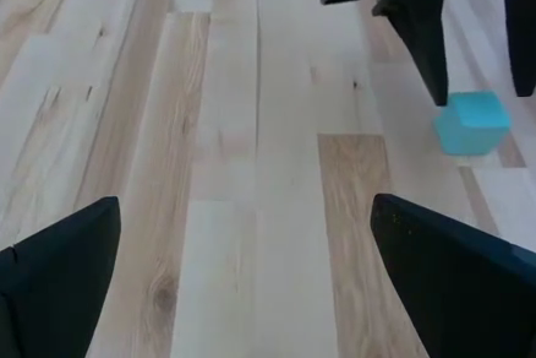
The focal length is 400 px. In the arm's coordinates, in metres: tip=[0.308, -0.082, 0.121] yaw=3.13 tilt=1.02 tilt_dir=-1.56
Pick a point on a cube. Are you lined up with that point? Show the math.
Cube: pixel (474, 123)
Spot straight below the gripper: (240, 334)
Offset right in the picture: about 0.153 m
Offset up in the picture: about 0.112 m
Picture right, in the arm's axes = (cos(yaw), sin(yaw)) = (cos(3.13), sin(3.13)) = (-1.000, 0.012)
Picture up, in the arm's axes = (-sin(yaw), cos(yaw)) = (-0.012, -1.000)
Move = offset right * picture right + offset up * picture up = 0.153 * (-1.000, 0.012) + 0.112 * (-0.012, -1.000) = (-0.154, -0.110) m
Goal = tip + move = (0.308, -0.082) + (-0.154, -0.110) = (0.154, -0.192) m
Distance to move = sqrt((-0.154)^2 + (-0.110)^2) = 0.189 m
Lined up (within 0.02 m)? 0.189 >= 0.02, so no
